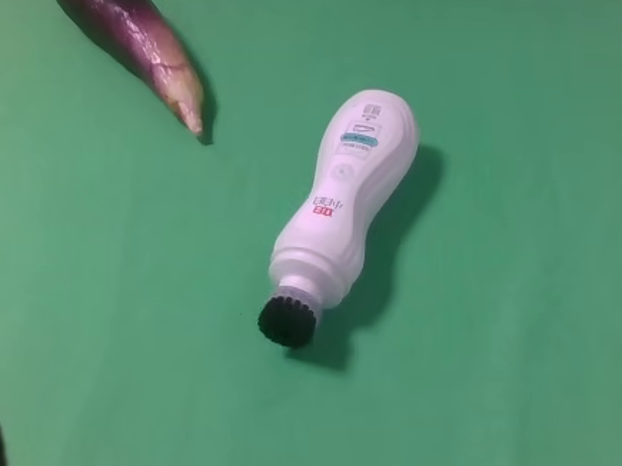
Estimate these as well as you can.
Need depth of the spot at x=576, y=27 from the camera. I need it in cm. 52.8
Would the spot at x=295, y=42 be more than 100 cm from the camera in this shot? nope
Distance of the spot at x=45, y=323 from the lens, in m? 0.430
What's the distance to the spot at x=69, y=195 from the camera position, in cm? 48.1
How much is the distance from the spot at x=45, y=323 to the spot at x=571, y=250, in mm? 263
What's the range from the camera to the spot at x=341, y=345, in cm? 40.7
